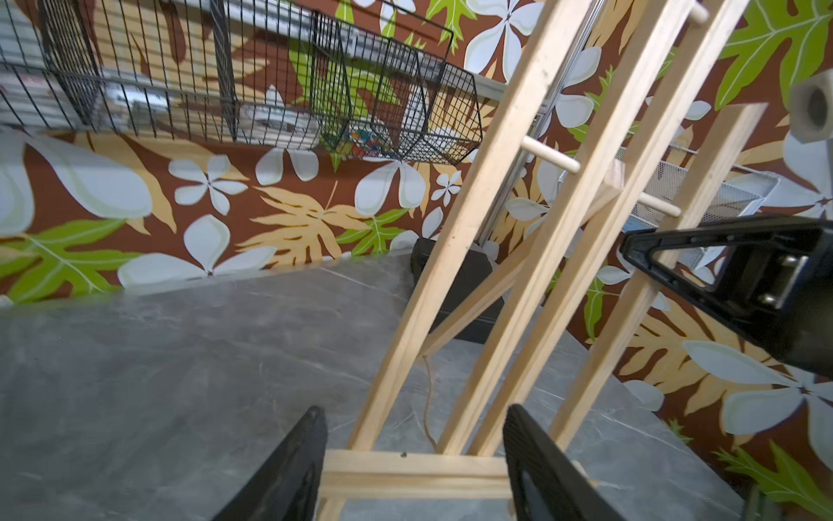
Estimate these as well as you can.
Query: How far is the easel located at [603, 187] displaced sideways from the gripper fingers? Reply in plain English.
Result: The lateral move that lines the hand up with the easel located at [603, 187] is 10.2 centimeters right.
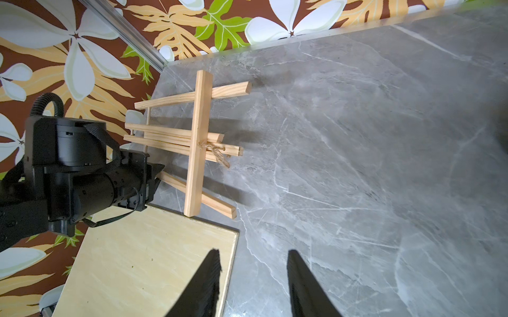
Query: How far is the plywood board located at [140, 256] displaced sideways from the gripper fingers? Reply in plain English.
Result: The lateral move that lines the hand up with the plywood board located at [140, 256] is 23.4 centimeters left.
